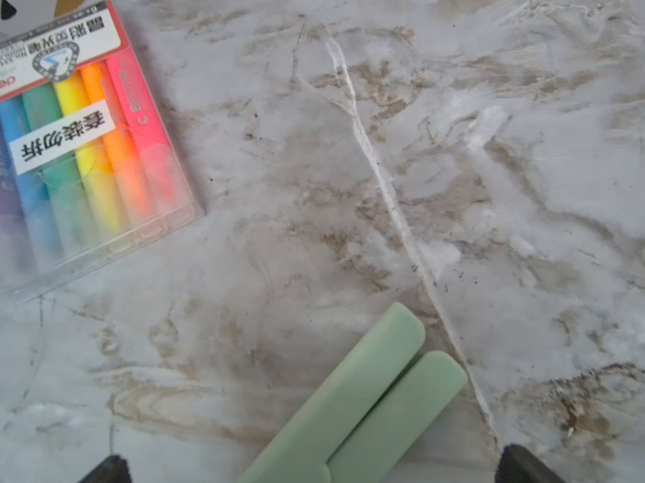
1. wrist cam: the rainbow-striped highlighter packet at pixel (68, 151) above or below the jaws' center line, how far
up: 5.4 centimetres
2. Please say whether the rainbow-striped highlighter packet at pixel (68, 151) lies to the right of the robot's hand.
no
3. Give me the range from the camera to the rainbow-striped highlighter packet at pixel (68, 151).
17.8 centimetres
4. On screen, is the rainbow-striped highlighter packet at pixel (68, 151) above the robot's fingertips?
yes
